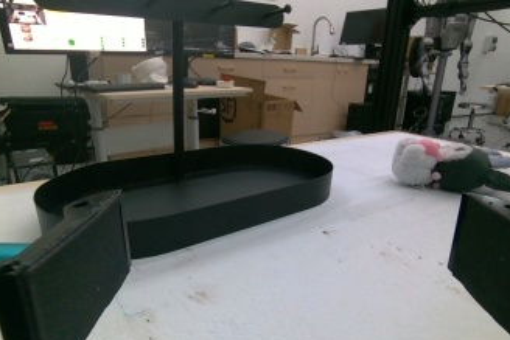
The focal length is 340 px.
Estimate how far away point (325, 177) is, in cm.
33.6
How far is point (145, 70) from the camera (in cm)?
172.8
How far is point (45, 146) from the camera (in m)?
2.458
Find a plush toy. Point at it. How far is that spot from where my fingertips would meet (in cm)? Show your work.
Where the fingertips would meet: pixel (286, 204), depth ≈ 11.2 cm
Plush toy: pixel (454, 166), depth ≈ 37.6 cm
Forward = object depth - fingertip depth = 37.6 - 11.2 = 26.4 cm
Right of the fingertips ≈ 21.5 cm
Down from the fingertips ≈ -2.7 cm
Straight-line distance = sqrt(forward^2 + right^2 + down^2) = sqrt(26.4^2 + 21.5^2 + (-2.7)^2) = 34.2 cm
